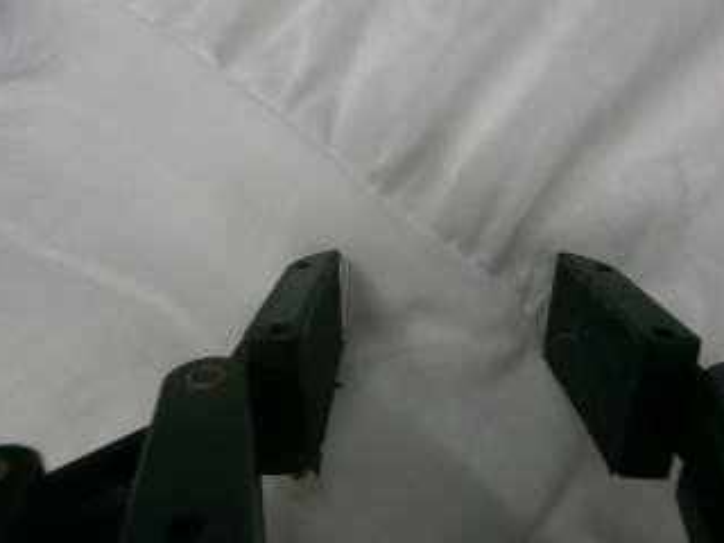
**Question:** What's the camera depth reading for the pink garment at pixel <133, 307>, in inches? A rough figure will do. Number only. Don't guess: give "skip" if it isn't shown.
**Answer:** skip

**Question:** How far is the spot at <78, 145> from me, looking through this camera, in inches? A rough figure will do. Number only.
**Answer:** 6

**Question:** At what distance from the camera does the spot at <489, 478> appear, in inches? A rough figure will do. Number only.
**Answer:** 4

